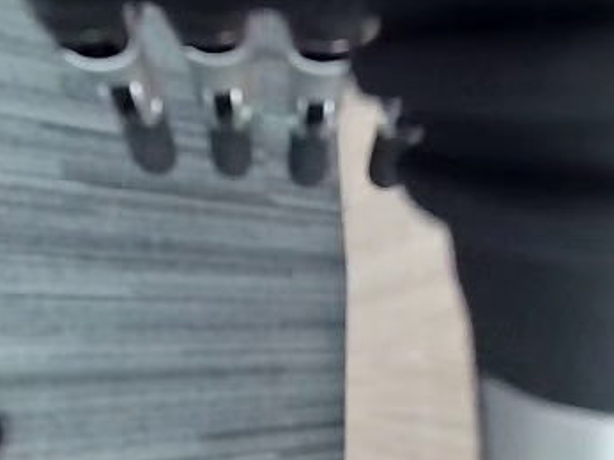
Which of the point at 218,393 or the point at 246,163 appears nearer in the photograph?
the point at 246,163

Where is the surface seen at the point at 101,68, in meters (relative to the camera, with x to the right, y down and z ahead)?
(-0.041, -0.032, 0.110)

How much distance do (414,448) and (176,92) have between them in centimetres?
49.8

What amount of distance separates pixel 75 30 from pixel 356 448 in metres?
0.657

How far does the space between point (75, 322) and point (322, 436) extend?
12.56 inches

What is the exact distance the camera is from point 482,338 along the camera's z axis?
61 millimetres

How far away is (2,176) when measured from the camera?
55.6 cm

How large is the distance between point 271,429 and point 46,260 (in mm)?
311

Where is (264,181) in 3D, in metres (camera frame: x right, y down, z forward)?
(-0.054, -0.063, 0.695)

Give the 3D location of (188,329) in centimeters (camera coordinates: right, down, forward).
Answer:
(-13.5, 11.3, 60.1)

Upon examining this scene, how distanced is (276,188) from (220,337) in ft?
0.680

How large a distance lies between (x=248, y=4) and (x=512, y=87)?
0.032 meters

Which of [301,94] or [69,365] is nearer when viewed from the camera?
[301,94]

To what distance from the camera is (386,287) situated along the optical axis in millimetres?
643

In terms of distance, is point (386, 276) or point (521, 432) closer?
point (521, 432)

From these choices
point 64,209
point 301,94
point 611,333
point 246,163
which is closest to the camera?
point 611,333

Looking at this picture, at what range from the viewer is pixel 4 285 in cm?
52.8

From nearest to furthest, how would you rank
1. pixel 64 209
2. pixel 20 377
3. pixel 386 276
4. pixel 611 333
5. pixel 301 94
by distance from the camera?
pixel 611 333
pixel 301 94
pixel 20 377
pixel 64 209
pixel 386 276

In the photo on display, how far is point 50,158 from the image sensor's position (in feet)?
1.914

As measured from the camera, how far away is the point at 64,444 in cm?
51.2

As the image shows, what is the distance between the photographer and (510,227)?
2.08 inches

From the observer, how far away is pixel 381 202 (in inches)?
26.52

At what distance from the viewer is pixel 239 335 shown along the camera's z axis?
62.7 cm
